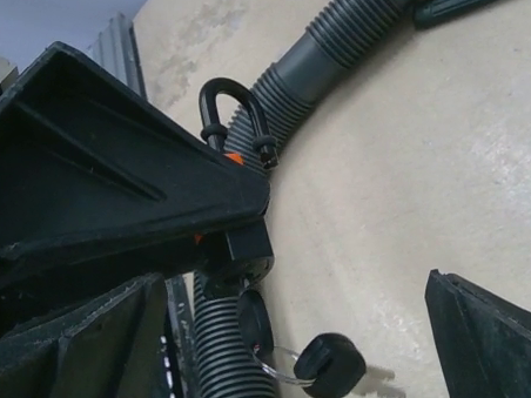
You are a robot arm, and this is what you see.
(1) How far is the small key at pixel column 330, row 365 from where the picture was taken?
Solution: Around 17.1 cm.
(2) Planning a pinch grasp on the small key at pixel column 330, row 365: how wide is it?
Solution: Just about 2.3 cm.
